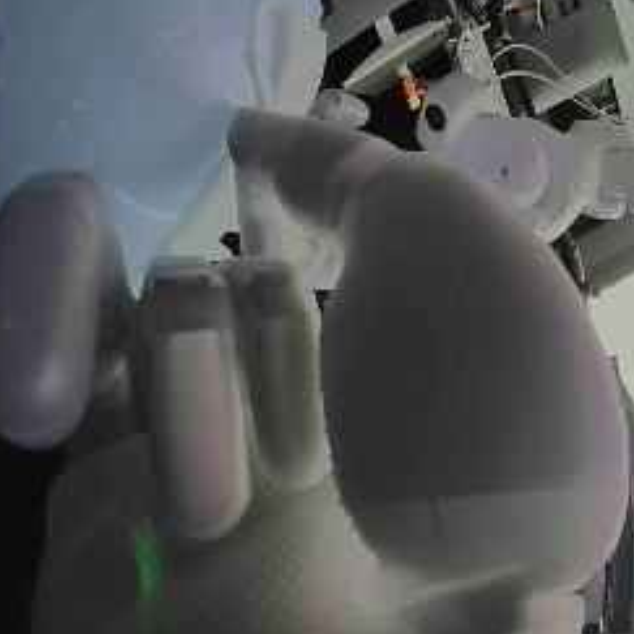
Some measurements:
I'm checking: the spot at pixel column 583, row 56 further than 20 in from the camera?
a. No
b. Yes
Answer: b. Yes
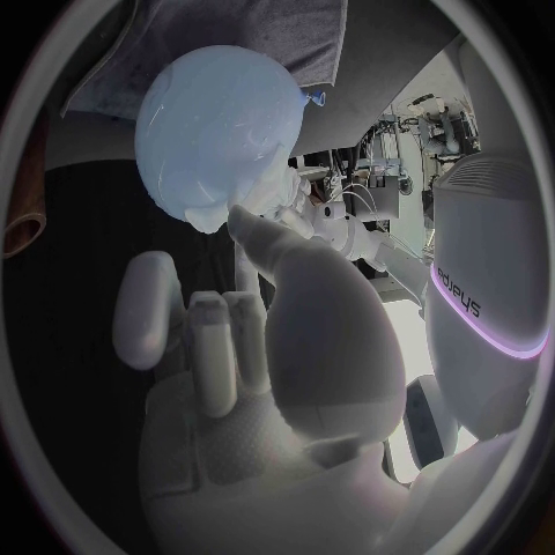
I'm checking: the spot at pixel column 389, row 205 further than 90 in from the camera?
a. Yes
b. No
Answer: b. No
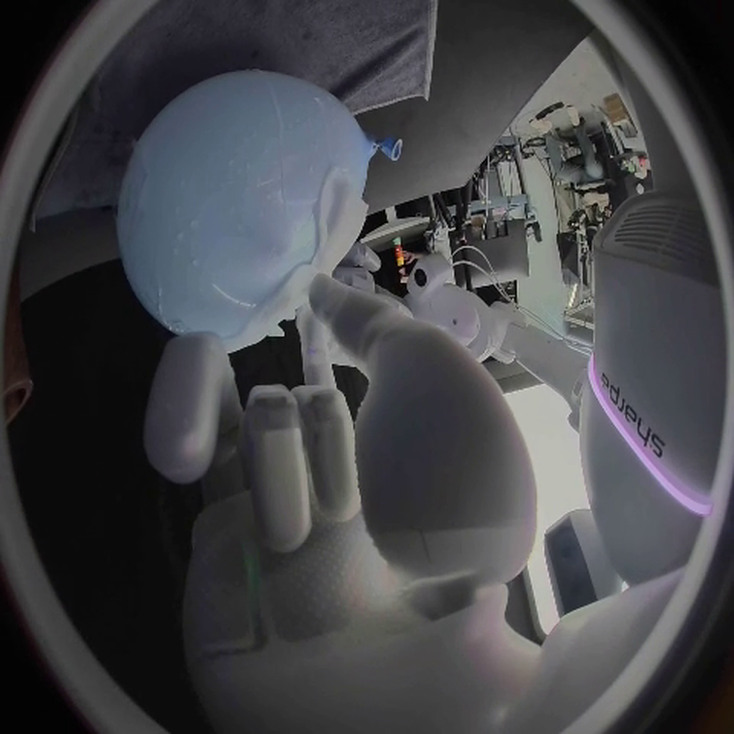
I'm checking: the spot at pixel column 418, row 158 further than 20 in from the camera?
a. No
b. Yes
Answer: a. No
